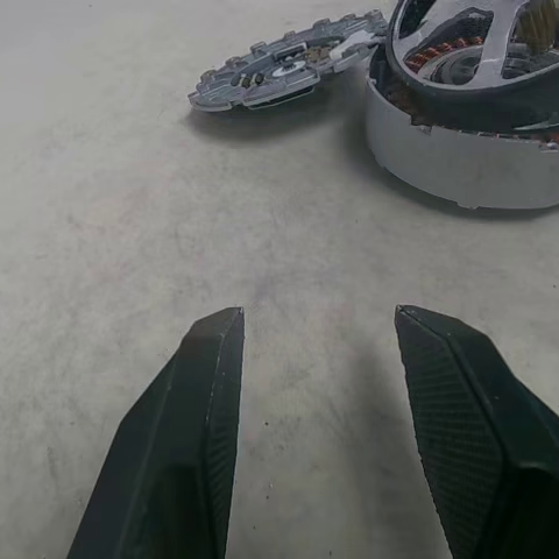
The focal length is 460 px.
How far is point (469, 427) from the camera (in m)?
0.071
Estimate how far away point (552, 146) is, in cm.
10.7
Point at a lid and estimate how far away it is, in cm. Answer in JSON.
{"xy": [345, 46], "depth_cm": 15.0}
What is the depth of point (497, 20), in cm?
13.2
